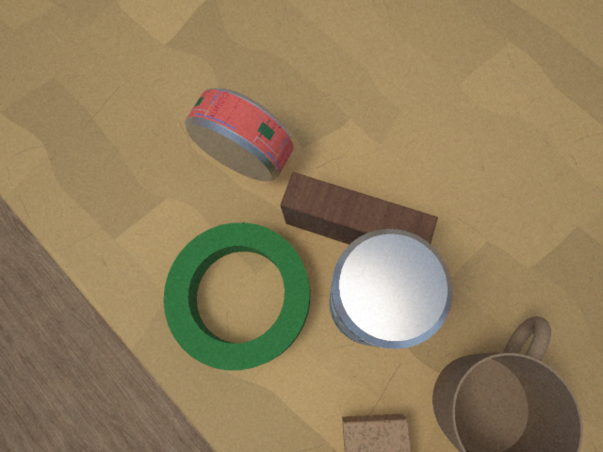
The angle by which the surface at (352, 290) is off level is 0 deg.
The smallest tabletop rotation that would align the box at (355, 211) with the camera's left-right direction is 19 deg.
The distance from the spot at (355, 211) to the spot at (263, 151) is 81 mm.
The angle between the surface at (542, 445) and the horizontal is 87 deg.
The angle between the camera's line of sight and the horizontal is 75 deg.
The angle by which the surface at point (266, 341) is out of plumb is 90 deg.
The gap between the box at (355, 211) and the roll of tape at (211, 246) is 15 mm.
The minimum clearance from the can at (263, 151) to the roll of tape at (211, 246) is 38 mm.
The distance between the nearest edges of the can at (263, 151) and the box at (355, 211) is 13 mm.
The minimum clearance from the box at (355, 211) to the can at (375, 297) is 8 mm.
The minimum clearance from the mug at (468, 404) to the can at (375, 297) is 39 mm.
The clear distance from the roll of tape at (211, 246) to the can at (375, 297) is 16 mm.
